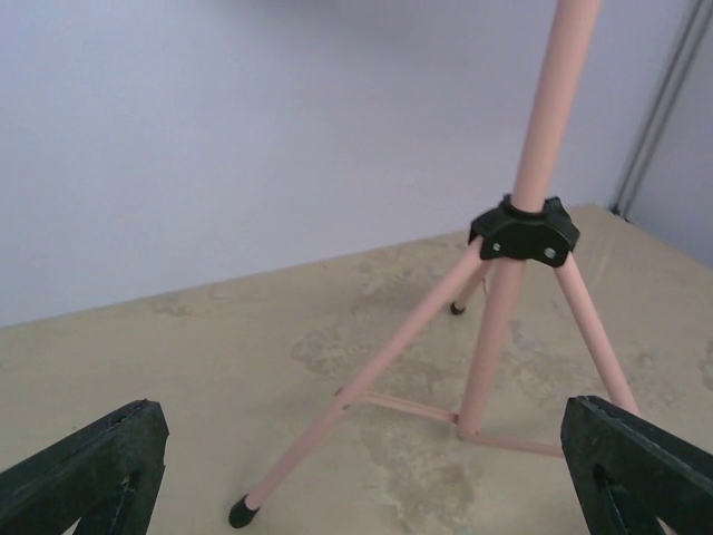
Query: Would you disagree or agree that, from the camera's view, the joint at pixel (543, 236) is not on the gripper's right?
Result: Disagree.
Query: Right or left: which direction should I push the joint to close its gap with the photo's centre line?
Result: Left.
